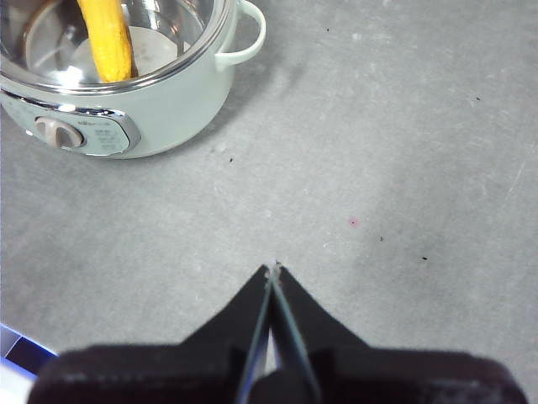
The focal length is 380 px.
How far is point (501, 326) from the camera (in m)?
0.419
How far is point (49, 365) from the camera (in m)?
0.054
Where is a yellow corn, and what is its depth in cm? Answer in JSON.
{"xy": [103, 16], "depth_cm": 34.3}
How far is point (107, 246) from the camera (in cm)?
39.3
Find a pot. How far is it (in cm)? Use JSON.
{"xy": [143, 115], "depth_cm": 34.0}
